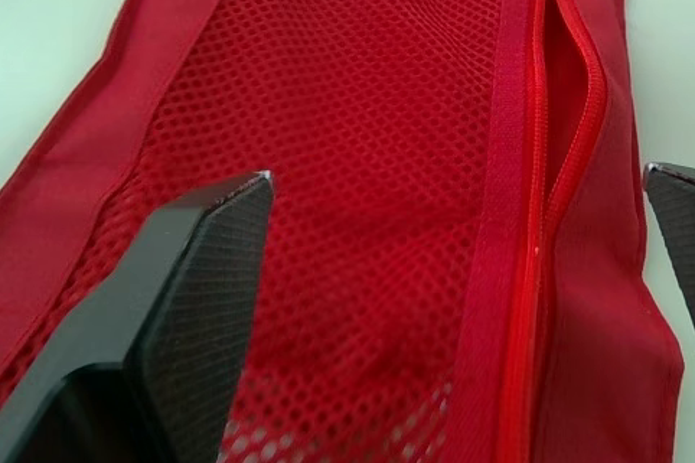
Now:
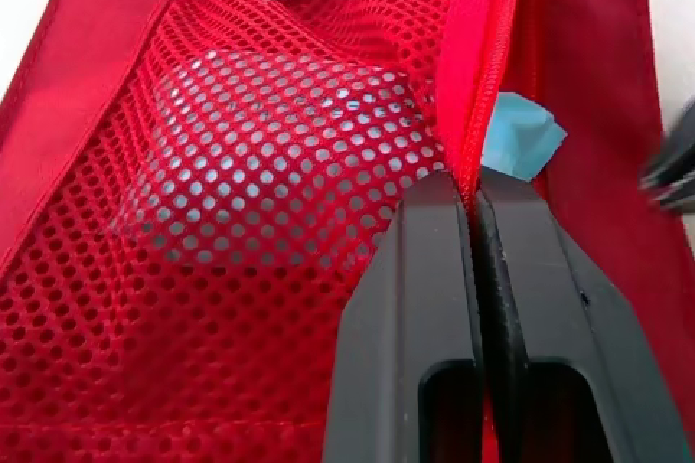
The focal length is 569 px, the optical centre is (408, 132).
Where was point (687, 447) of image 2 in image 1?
on the gripper
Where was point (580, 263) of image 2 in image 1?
on the gripper
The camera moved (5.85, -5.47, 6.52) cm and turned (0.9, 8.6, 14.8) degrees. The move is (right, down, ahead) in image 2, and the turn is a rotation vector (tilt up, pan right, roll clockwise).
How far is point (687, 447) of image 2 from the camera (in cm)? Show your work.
In image 1: it moves with the camera, so can't triangulate
Depth by eye ≈ 5.2 cm
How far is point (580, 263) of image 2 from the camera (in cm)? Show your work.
In image 1: it moves with the camera, so can't triangulate
Depth by eye ≈ 6.8 cm
